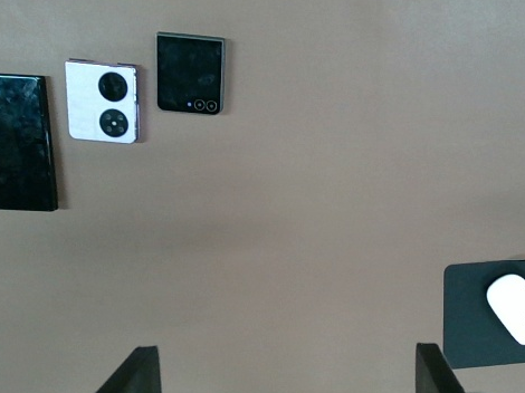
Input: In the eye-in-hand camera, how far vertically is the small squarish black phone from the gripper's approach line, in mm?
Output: 161 mm up.
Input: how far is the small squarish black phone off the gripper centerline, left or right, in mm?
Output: 130 mm left.
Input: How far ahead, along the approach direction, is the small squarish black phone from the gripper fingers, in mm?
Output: 325 mm.
